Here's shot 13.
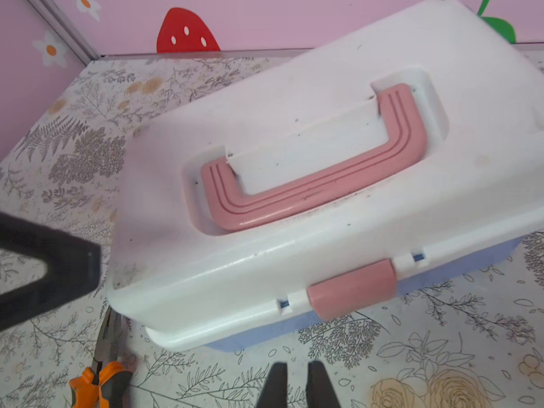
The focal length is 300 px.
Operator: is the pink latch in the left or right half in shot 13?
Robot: Right.
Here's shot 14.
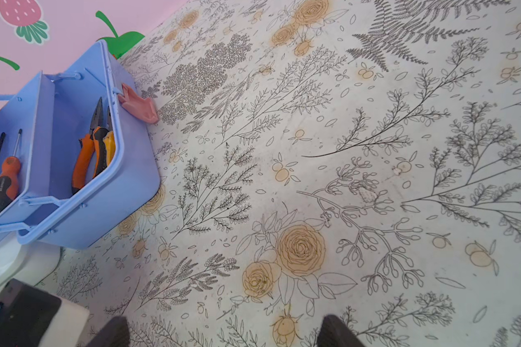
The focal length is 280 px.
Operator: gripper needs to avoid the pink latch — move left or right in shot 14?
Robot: Right.
